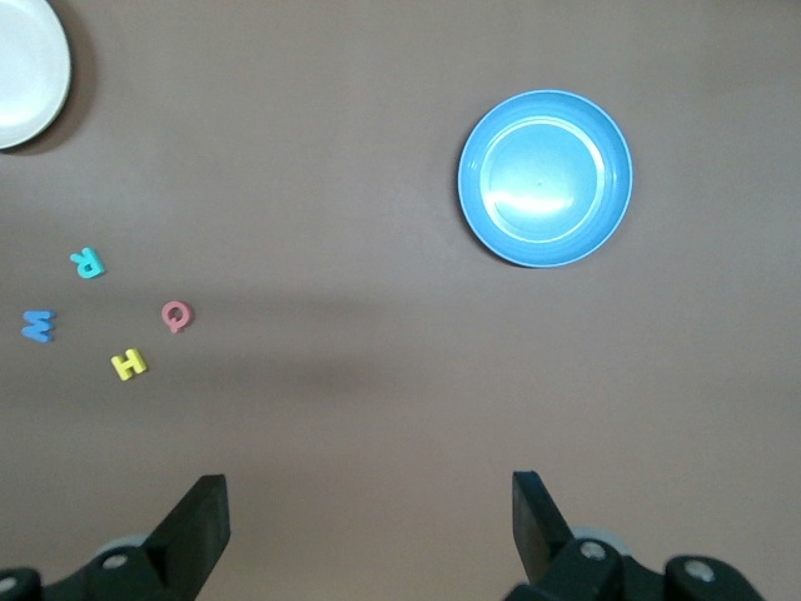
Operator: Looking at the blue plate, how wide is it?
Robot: 7.7 in
